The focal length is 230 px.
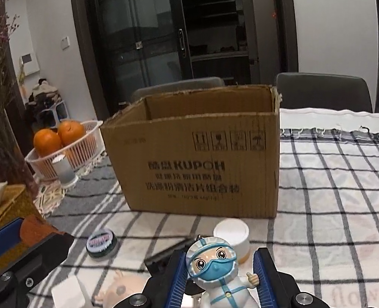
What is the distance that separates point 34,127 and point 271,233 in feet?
7.11

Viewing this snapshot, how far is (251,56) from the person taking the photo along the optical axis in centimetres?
159.6

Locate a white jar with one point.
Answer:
(231, 236)

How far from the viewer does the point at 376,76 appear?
3.821ft

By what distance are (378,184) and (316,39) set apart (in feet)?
4.24

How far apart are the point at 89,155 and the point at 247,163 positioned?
19.48 inches

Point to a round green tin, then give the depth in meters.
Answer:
[100, 243], 0.293 meters

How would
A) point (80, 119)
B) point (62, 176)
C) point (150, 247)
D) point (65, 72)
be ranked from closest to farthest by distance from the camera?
point (150, 247) → point (62, 176) → point (65, 72) → point (80, 119)

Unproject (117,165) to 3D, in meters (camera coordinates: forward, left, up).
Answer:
(0.325, 0.103, -0.014)

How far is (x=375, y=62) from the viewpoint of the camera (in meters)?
1.12

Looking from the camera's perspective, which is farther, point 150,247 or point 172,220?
point 172,220

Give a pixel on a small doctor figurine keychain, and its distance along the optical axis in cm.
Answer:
[221,285], 9.1 cm

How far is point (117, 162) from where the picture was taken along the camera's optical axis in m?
0.32

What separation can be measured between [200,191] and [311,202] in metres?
0.17

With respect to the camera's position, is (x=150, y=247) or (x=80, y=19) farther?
(x=80, y=19)

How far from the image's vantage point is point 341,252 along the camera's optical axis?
0.709 ft

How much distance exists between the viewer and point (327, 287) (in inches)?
7.19

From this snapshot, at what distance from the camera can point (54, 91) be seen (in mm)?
1771

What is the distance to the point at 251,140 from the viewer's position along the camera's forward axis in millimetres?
244

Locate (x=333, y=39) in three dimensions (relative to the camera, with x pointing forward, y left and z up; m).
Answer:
(1.166, -0.868, 0.790)
